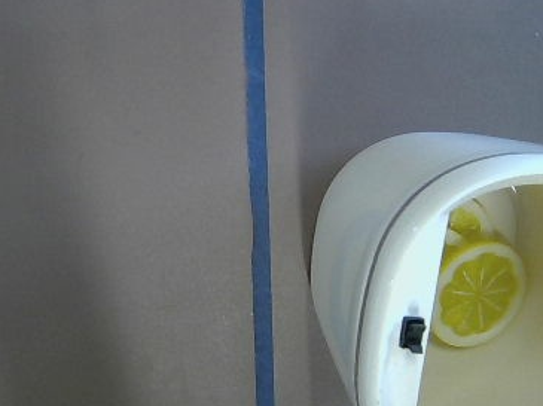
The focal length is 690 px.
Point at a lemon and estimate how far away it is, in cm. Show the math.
Pixel: (481, 284)
Edges: (472, 345), (489, 240)
Apparent size = √((489 - 472)² + (345 - 240)²) = 106 px
Real size ≈ 5.9 cm
Distance = focal length · real size / apparent size = 690 · 5.9 / 106 = 38.4 cm
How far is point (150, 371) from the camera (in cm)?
38.6
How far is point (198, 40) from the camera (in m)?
0.352
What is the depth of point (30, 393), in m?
0.387
